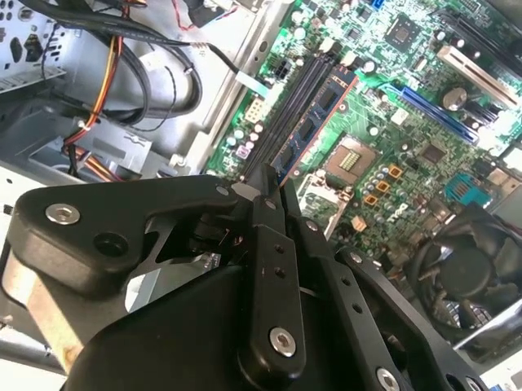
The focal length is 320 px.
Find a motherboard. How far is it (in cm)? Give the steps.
Pixel: (388, 112)
Edge pixels: (271, 47), (497, 172)
Size in pixels = sqrt((497 - 271)^2 + (172 - 47)^2) = 258 px
True size: about 23.6 cm
Distance from the camera = focal length * true size / size in pixels = 320 * 23.6 / 258 = 29.3 cm
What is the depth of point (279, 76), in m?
0.270
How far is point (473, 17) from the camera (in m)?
0.252
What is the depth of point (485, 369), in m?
0.232
